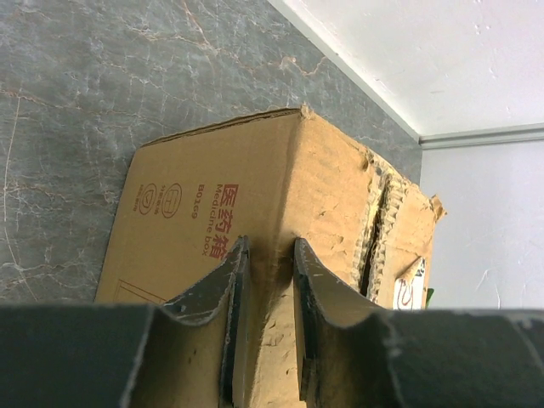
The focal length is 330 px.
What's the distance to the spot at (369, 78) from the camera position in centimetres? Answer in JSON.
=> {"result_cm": 57.1}
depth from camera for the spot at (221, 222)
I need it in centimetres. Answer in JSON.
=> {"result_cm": 16.4}
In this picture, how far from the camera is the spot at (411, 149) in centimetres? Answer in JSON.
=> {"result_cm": 73.3}
